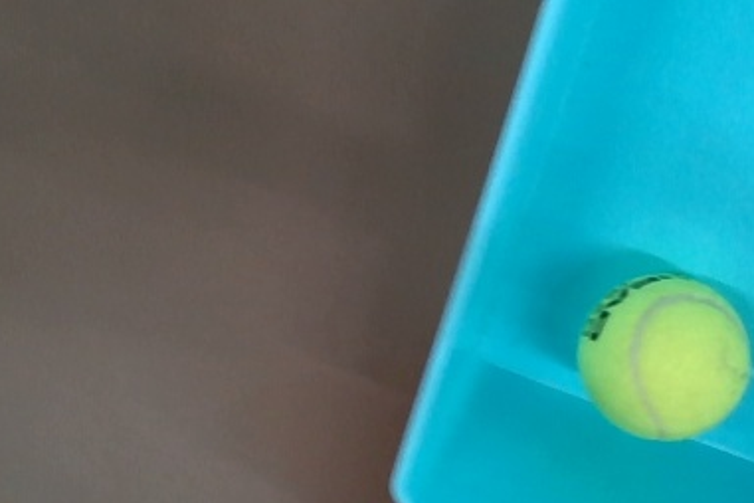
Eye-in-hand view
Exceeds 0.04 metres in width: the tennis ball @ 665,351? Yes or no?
Yes
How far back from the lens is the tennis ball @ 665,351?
10.3 inches
